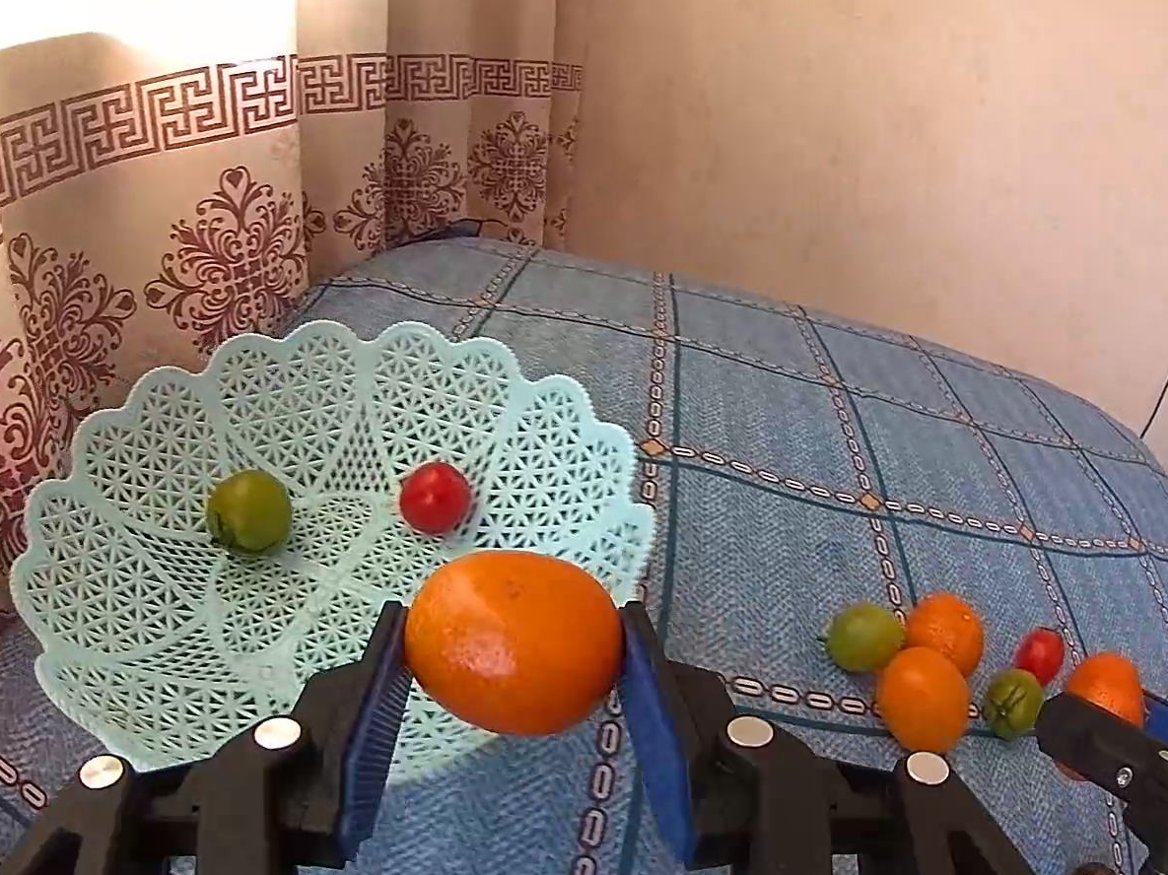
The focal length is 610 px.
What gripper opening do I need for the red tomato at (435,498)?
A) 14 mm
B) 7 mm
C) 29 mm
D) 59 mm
C) 29 mm
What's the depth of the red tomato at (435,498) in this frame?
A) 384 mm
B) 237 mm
B) 237 mm
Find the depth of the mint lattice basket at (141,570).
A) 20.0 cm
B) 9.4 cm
A) 20.0 cm
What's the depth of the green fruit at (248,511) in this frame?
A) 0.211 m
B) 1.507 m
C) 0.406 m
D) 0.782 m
A) 0.211 m
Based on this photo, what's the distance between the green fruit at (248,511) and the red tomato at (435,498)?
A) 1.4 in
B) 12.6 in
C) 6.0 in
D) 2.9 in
D) 2.9 in
